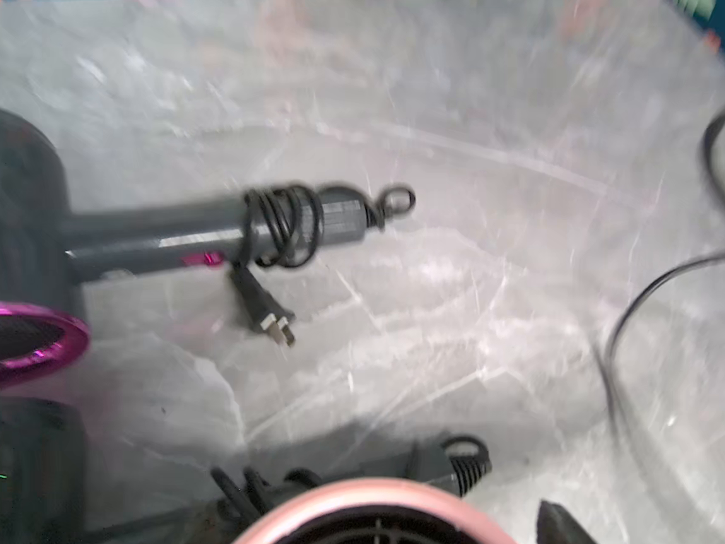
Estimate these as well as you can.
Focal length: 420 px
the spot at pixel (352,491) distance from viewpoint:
76 millimeters
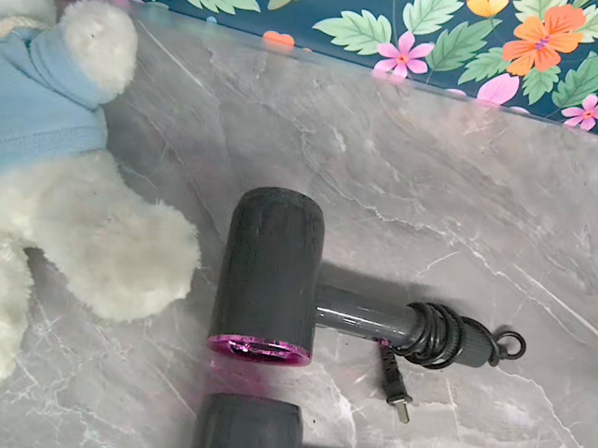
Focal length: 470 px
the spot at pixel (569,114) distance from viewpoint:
559 millimeters
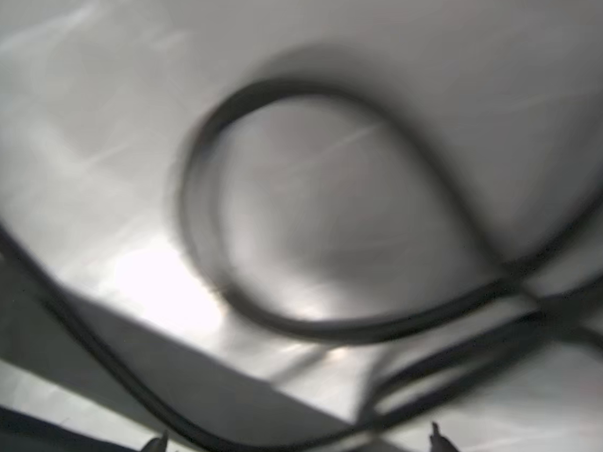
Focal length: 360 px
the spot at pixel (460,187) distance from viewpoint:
91 millimeters
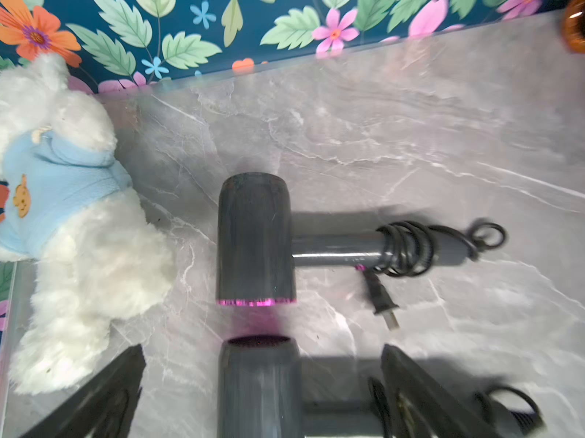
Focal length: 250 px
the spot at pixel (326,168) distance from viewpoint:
299 millimeters
